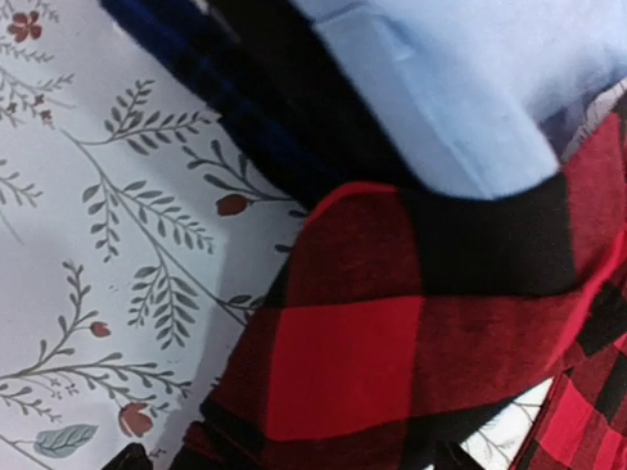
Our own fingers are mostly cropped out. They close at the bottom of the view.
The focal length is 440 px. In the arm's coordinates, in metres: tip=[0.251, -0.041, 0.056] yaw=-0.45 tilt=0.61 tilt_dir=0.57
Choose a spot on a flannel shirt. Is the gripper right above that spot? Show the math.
Flannel shirt: pixel (419, 308)
Where the gripper would land: (283, 457)
Offset right in the picture: about 0.025 m
Offset up in the picture: about 0.039 m
Picture right, in the arm's axes = (cos(yaw), sin(yaw)) = (cos(-0.45), sin(-0.45)) = (0.900, -0.435)
Picture up, in the arm's axes = (-sin(yaw), cos(yaw)) = (0.435, 0.900)
Move = offset right * picture right + offset up * picture up = 0.025 * (0.900, -0.435) + 0.039 * (0.435, 0.900) = (0.039, 0.024) m
Goal = tip + move = (0.251, -0.041) + (0.039, 0.024) = (0.290, -0.017) m
Length of the move = sqrt(0.039^2 + 0.024^2) = 0.046 m
Lined up (within 0.02 m)? 0.046 >= 0.02, so no
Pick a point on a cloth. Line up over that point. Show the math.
Cloth: pixel (445, 32)
Where the gripper would land: (283, 457)
Offset right in the picture: about 0.006 m
Offset up in the picture: about 0.081 m
Picture right, in the arm's axes = (cos(yaw), sin(yaw)) = (cos(-0.45), sin(-0.45)) = (0.900, -0.435)
Picture up, in the arm's axes = (-sin(yaw), cos(yaw)) = (0.435, 0.900)
Move = offset right * picture right + offset up * picture up = 0.006 * (0.900, -0.435) + 0.081 * (0.435, 0.900) = (0.041, 0.070) m
Goal = tip + move = (0.251, -0.041) + (0.041, 0.070) = (0.292, 0.029) m
Length of the move = sqrt(0.041^2 + 0.070^2) = 0.081 m
Lined up before the move (within 0.02 m)? 0.081 >= 0.02, so no
